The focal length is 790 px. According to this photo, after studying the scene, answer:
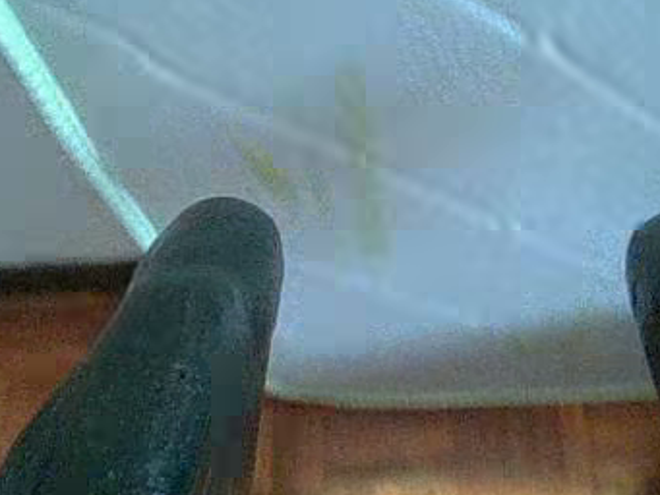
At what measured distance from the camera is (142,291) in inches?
3.11

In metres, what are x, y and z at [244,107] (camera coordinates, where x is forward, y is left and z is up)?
(0.326, 0.035, 0.058)

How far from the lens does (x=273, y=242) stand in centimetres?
10.8

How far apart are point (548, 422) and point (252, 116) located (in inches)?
20.79

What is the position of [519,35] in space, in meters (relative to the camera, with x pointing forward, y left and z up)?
(0.279, -0.070, 0.078)

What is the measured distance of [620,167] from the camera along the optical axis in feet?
1.19

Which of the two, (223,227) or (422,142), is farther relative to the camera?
(422,142)

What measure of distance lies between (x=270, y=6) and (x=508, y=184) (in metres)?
0.16

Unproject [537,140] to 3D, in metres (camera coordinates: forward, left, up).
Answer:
(0.343, -0.093, 0.048)

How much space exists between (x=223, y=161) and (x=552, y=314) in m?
0.28

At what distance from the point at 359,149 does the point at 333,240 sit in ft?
0.32

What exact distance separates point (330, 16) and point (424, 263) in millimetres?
221

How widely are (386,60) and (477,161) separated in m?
0.09

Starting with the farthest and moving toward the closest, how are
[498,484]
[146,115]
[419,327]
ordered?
[498,484]
[419,327]
[146,115]

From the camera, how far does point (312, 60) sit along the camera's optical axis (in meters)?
0.30

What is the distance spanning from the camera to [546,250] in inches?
17.60

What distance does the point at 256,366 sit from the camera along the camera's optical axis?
86 mm

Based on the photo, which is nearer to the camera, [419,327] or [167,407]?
[167,407]

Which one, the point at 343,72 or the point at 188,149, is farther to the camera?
the point at 188,149

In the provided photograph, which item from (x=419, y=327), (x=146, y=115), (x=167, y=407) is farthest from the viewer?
(x=419, y=327)

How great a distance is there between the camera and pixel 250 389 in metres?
0.08

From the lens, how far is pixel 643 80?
301 mm

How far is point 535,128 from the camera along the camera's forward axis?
33.3 cm
